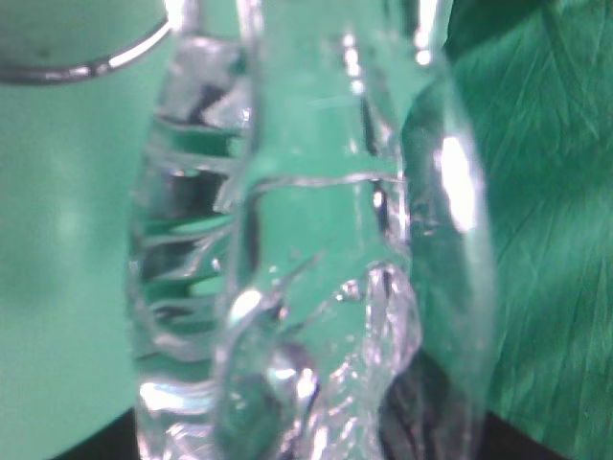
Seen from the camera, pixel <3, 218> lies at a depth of 5.5in.
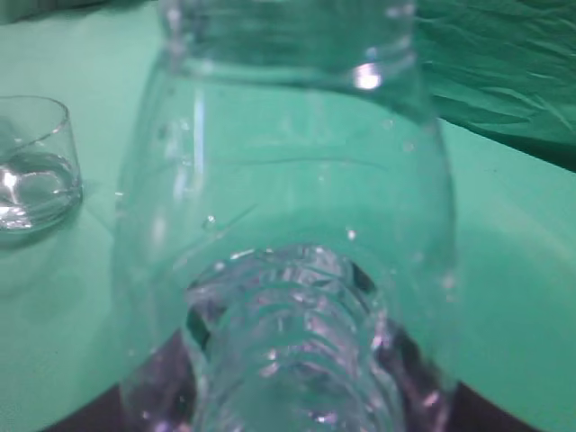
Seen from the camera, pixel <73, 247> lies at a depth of 12.7in.
